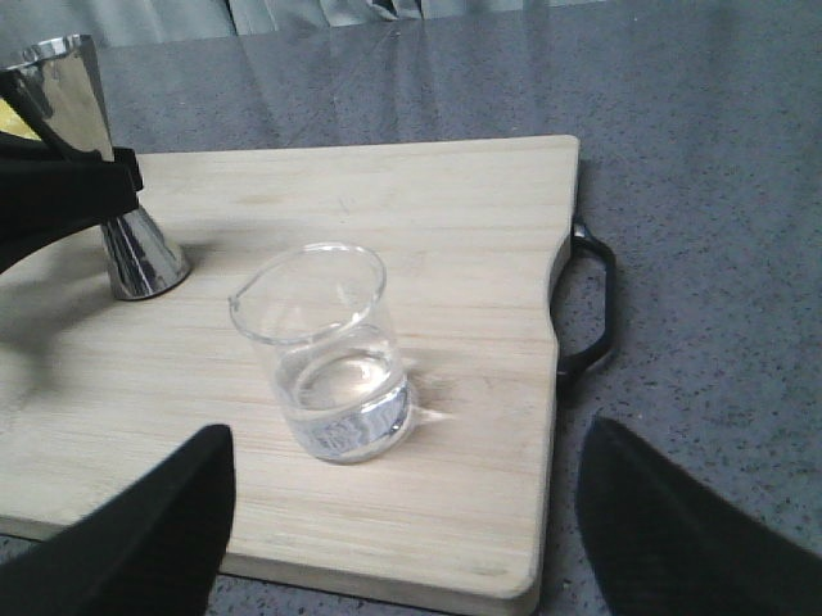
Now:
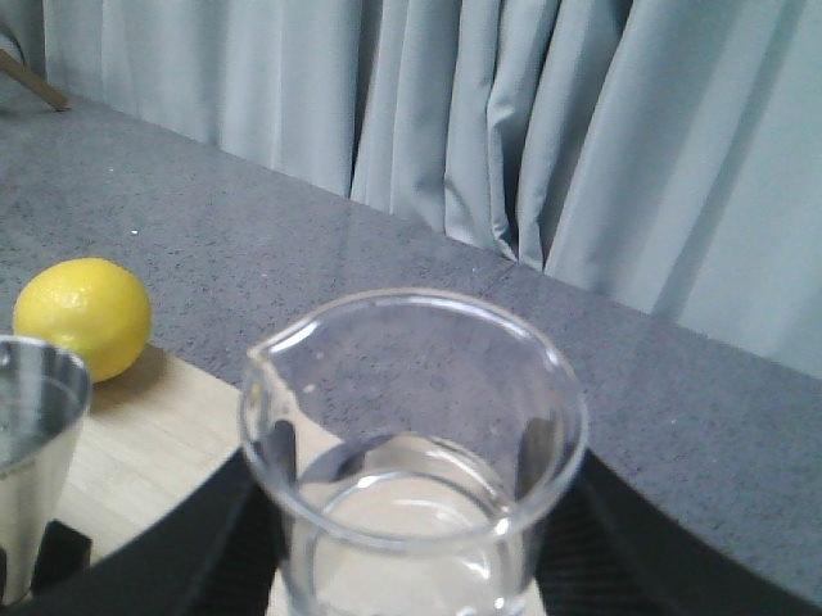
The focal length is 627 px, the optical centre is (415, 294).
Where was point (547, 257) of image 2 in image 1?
[421, 3]
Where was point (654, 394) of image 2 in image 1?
[530, 52]
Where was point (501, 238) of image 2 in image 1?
[375, 2]
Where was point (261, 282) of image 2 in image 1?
[182, 107]
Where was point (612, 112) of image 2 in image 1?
out of view
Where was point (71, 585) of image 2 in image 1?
on the gripper
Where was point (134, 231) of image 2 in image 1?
hidden
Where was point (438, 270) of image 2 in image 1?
[330, 48]
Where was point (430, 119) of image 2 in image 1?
out of view
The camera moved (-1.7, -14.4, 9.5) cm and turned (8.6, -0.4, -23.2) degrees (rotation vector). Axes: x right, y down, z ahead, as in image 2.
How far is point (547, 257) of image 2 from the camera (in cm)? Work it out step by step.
In image 1: (421, 3)
Lens distortion: small
Without the rotation = (421, 3) rotated by (-8.6, 0.4, 23.2) degrees = (515, 133)
Parallax in y = 133 - 257 = -124 px
Pixels from centre = 133 - 294 = -161 px
Depth = (focal length * move down - pixels from centre * move ahead) / parallax = (627 * (-14.4) - (-161) * 9.5) / (-124) = (-9028.8 - (-1529.5)) / (-124) = -7499.3 / (-124) = 60.5 cm
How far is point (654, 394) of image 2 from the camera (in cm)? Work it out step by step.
In image 1: (530, 52)
Lens distortion: small
Without the rotation = (530, 52) rotated by (-8.6, 0.4, 23.2) degrees = (595, 214)
Parallax in y = 214 - 394 = -180 px
Pixels from centre = 214 - 294 = -80 px
Depth = (focal length * move down - pixels from centre * move ahead) / parallax = (627 * (-14.4) - (-80) * 9.5) / (-180) = (-9028.8 - (-760)) / (-180) = -8268.8 / (-180) = 45.9 cm
